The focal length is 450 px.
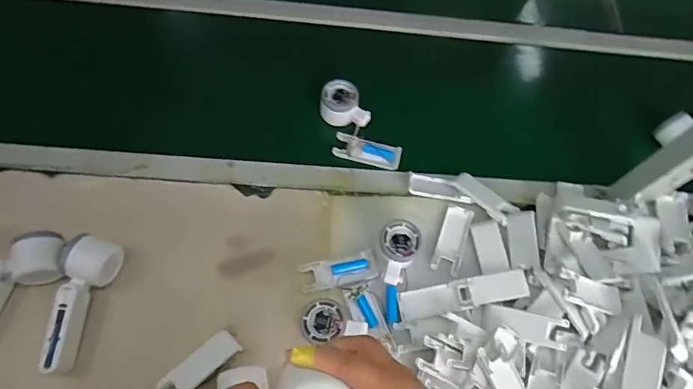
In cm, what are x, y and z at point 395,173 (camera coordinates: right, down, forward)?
(7.5, -3.3, 68.9)

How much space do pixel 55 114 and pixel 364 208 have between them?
0.76 meters

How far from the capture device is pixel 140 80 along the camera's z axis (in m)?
1.16

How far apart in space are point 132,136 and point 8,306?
72.9 centimetres

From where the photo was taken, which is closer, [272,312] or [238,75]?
[272,312]

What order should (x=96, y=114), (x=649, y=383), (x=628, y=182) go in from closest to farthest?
(x=649, y=383)
(x=628, y=182)
(x=96, y=114)

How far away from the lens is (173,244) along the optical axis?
0.63 meters

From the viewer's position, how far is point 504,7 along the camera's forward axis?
3.382 feet

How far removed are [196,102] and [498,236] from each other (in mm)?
984

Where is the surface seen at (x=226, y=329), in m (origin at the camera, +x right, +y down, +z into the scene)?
(-0.155, 0.174, 0.580)

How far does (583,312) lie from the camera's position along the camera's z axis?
22.66 inches

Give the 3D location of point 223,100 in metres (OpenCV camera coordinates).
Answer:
(-0.370, -0.283, 1.352)

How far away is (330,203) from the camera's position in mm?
662

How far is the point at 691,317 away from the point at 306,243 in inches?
19.38

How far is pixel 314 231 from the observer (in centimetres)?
64.4

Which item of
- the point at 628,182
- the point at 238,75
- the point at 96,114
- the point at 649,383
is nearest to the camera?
the point at 649,383

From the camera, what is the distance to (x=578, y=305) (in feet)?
1.90

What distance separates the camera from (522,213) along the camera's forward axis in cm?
64.8

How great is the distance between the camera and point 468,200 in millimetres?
670

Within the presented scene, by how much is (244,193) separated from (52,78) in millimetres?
585

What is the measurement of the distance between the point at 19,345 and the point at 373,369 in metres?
0.47

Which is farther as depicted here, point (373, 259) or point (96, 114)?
point (96, 114)

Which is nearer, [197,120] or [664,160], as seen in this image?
[664,160]
